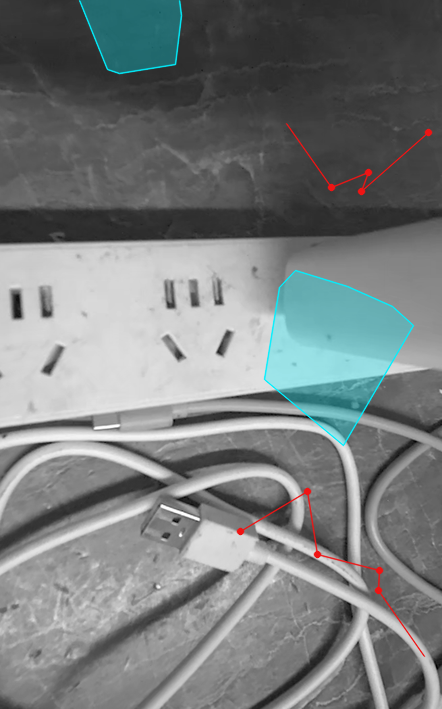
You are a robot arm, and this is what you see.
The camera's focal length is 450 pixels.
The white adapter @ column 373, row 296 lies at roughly 3.3in from the camera.
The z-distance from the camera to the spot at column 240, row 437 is 6.2in.
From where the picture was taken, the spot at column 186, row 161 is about 6.0in away.
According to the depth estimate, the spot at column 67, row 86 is 5.5in from the camera.
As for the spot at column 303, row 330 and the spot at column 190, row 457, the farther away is the spot at column 190, row 457.
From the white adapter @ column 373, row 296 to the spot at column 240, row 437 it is 3.4in.
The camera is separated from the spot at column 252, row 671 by 6.3in.
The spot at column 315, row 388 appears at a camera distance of 6.6in.
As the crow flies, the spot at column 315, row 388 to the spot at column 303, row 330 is 2.5in.
